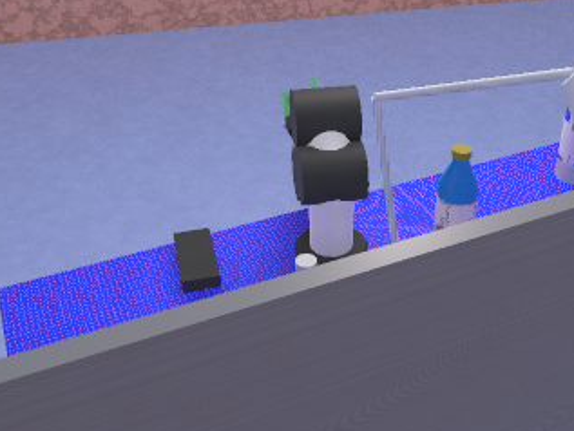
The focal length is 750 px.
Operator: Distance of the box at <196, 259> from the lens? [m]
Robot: 1.23 meters, roughly.
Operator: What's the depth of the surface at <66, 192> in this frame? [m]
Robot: I'd say 2.77 meters.
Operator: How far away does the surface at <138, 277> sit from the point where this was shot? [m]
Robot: The camera is 1.23 meters from the surface at <138, 277>.
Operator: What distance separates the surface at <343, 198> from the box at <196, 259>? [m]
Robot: I get 0.27 meters.
